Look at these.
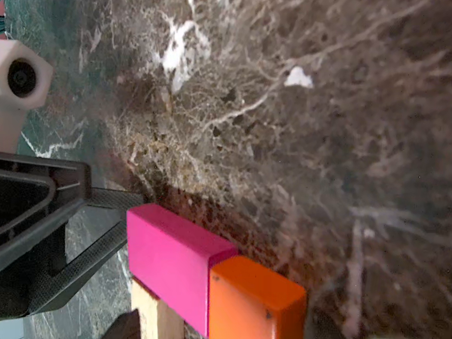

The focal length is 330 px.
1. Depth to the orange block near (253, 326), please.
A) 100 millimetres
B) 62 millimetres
A
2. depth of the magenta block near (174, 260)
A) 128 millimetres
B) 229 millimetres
A
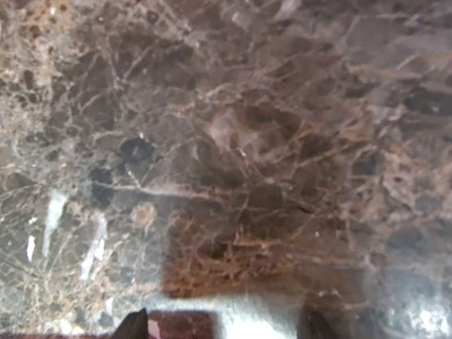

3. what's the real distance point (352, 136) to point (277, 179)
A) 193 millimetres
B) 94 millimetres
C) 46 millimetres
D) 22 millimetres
D
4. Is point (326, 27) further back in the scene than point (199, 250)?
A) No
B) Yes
A
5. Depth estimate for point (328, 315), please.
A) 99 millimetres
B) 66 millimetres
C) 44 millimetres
A
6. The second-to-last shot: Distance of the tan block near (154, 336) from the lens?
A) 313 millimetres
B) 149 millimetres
B
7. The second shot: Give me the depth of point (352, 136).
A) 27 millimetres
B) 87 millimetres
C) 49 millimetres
B
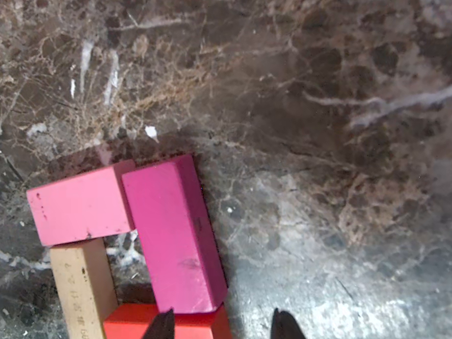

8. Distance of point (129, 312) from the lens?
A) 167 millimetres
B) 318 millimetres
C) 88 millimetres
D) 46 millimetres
A
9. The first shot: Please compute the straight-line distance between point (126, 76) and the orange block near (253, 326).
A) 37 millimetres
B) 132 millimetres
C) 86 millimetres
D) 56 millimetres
B
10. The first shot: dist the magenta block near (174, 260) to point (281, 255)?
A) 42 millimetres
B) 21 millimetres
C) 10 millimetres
A
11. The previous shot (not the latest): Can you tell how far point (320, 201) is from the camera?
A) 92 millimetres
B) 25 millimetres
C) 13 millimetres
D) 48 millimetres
A
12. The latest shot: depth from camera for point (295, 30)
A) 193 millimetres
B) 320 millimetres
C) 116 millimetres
C
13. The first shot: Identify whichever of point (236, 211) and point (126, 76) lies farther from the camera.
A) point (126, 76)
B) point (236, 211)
A
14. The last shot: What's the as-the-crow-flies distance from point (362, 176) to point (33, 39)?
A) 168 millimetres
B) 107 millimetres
A
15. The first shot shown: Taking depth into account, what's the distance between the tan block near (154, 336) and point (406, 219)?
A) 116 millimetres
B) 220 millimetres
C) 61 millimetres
A
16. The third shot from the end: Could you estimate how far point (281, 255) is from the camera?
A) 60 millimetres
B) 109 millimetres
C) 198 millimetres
B
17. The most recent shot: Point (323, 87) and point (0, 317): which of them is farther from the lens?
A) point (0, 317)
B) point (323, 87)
A
